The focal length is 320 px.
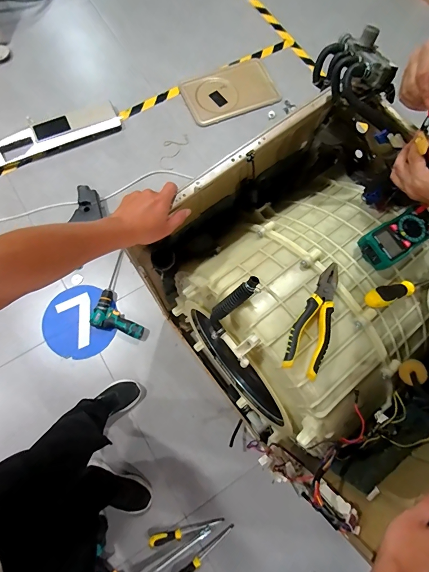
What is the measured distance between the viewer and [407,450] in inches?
21.71

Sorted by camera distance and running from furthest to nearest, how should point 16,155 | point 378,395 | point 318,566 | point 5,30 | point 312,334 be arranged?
point 5,30, point 16,155, point 318,566, point 378,395, point 312,334

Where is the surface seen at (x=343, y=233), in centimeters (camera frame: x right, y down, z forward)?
(24.0, -9.8, 59.1)

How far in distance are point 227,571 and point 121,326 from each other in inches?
36.41

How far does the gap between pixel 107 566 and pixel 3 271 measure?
117.9 centimetres

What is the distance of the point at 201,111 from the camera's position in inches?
59.19

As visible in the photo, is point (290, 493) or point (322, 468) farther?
point (290, 493)

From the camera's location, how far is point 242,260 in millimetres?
589

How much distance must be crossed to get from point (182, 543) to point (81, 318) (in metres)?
0.853

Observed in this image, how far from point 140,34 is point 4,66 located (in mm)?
674

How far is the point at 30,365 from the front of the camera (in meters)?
1.204

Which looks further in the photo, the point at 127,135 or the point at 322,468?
the point at 127,135

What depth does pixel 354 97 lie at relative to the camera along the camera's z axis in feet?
1.836

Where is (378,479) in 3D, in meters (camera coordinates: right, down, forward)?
(0.275, 0.326, 0.533)

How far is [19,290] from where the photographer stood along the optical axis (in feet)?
0.978

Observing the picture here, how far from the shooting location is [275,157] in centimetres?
66.8

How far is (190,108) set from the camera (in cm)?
149.8

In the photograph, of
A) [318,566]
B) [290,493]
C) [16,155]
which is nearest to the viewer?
[318,566]

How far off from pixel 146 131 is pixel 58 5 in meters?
0.874

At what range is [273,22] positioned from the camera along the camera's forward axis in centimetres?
162.8

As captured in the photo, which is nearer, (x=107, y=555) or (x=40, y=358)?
(x=107, y=555)

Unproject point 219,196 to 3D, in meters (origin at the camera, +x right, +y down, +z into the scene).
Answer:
(0.010, -0.184, 0.648)

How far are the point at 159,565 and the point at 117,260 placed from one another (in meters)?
1.059
